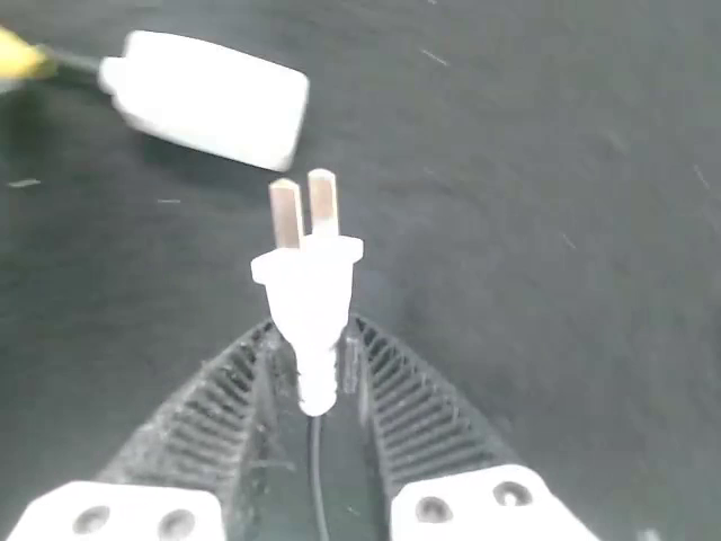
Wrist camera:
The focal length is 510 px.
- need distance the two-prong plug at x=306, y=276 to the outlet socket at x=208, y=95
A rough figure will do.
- ~8 cm
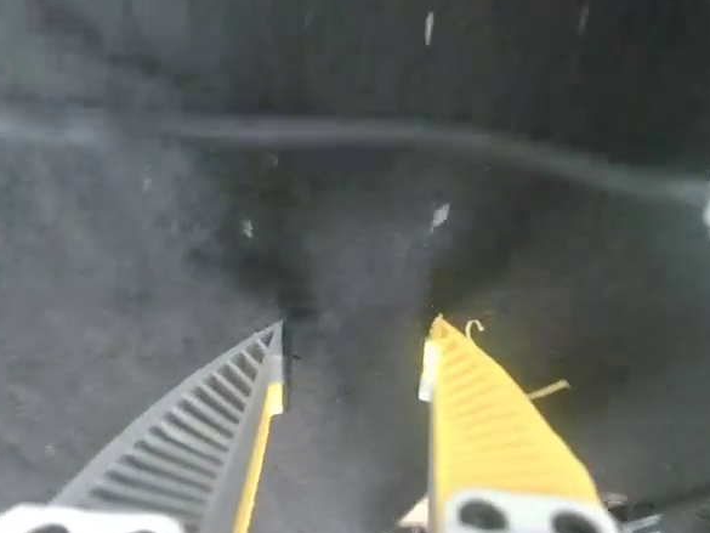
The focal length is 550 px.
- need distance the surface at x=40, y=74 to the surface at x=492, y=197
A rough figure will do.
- ~9 cm
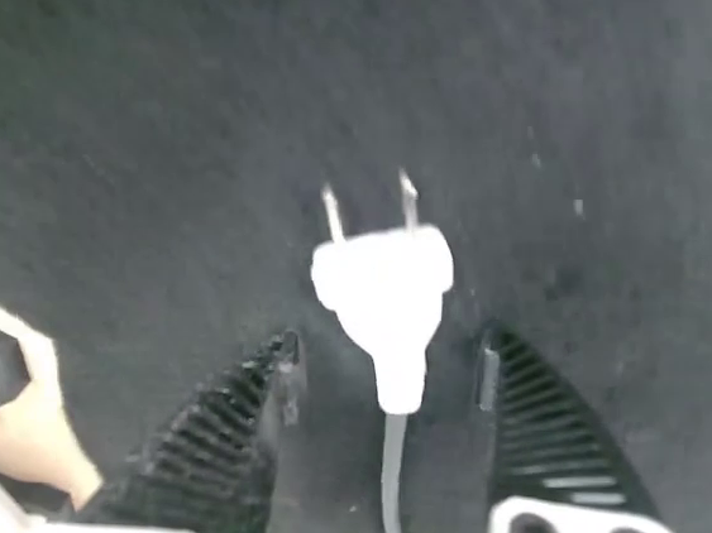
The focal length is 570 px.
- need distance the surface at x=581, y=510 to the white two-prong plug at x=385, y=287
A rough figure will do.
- ~5 cm
